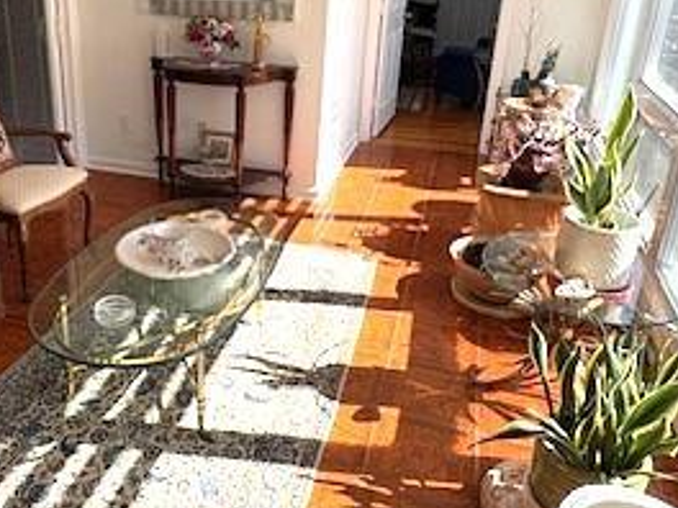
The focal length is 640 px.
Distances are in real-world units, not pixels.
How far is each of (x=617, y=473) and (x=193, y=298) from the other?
4.00 ft

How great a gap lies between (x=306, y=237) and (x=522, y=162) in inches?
45.0

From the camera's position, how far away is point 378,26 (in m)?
4.59

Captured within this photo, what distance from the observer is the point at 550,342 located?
98.3 inches

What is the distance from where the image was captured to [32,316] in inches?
74.6

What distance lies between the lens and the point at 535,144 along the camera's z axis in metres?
2.72

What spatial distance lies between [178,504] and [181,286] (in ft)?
2.16

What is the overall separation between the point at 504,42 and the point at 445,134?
3.71 ft

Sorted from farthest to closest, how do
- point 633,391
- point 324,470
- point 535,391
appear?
point 535,391 → point 324,470 → point 633,391

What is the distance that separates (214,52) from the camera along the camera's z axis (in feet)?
11.5

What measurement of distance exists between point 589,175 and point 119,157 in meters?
2.90

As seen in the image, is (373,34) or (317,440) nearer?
(317,440)

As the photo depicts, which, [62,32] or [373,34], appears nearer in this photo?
[62,32]

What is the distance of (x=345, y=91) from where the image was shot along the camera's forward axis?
171 inches

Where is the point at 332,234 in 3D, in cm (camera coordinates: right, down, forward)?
(-8, -13, 344)

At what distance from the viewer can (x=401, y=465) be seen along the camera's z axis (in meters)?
2.05

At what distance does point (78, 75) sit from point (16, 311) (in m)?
1.92

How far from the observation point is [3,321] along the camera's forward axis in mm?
2455

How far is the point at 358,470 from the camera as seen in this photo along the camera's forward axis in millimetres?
1999

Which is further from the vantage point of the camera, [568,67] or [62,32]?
[568,67]

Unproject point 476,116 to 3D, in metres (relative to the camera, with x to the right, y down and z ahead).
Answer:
(1.19, -1.31, 6.07)

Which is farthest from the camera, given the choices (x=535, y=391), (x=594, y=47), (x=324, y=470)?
(x=594, y=47)

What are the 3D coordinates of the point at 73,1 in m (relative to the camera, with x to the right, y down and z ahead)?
(-1.67, -1.58, 3.58)
